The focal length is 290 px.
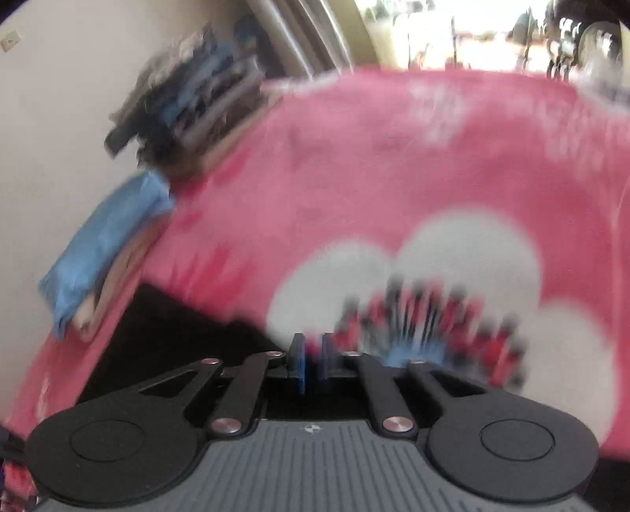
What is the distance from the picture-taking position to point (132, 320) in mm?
260

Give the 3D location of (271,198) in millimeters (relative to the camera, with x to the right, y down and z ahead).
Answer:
(-45, -77, 311)

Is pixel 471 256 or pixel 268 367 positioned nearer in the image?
pixel 268 367

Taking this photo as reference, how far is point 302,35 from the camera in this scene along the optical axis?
3.584 ft

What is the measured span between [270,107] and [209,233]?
0.318m

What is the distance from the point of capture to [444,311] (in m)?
0.163

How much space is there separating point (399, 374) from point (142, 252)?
38.0cm

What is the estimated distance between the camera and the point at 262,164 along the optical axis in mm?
372

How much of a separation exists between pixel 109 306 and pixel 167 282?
0.116m

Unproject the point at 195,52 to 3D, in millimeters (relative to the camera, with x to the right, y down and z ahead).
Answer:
(-194, -359, 360)

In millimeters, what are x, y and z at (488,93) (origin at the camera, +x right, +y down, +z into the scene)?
(222, -222, 273)

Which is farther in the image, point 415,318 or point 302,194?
point 302,194

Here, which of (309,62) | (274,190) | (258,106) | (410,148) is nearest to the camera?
(410,148)

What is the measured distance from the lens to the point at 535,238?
0.161 meters

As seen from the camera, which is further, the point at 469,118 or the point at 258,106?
the point at 258,106

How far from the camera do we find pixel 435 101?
303 mm

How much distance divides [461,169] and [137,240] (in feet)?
1.272

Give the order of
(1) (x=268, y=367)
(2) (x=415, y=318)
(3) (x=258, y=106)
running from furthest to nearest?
1. (3) (x=258, y=106)
2. (2) (x=415, y=318)
3. (1) (x=268, y=367)

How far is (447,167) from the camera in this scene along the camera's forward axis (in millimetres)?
231

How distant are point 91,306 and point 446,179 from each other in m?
0.424

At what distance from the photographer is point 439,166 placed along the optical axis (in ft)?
0.775

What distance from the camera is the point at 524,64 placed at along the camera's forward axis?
113.9 centimetres

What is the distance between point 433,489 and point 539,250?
0.183 meters
